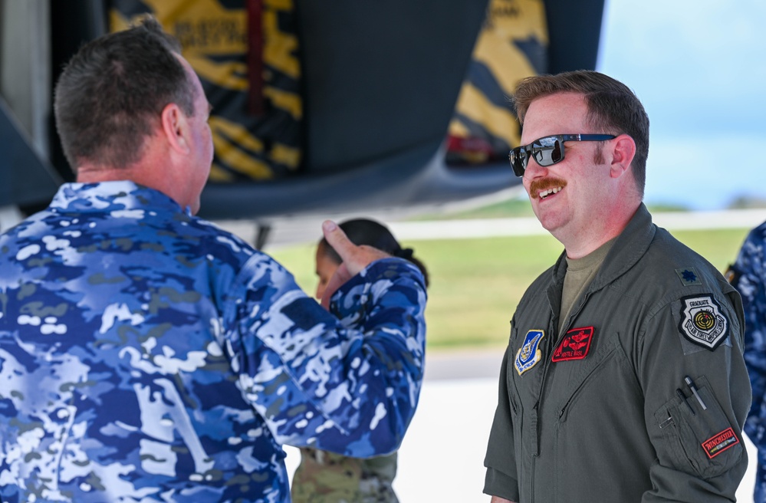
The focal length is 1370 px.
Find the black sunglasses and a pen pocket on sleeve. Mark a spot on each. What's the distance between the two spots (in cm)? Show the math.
Black sunglasses: at (547, 149), depth ≈ 212.5 cm
Pen pocket on sleeve: at (700, 434), depth ≈ 191.4 cm
Offset in the image plane ≈ 45.4 cm
Depth offset = 212.5 - 191.4 = 21.1 cm
Distance = √(offset in the image plane² + depth offset²) = √(45.4² + 21.1²) = 50.1 cm
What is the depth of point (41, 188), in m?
3.18
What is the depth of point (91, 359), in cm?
185.7
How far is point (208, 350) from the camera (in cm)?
185.1
